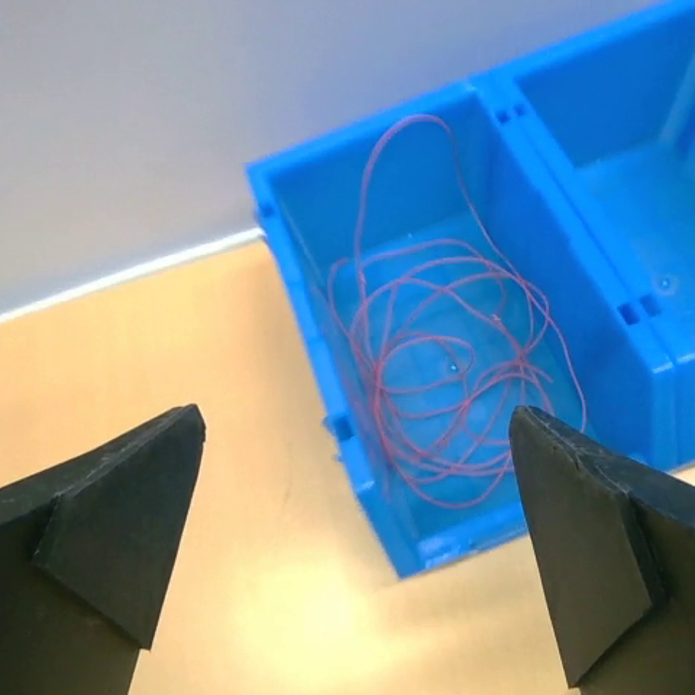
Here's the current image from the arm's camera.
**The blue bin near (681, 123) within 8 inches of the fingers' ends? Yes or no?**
no

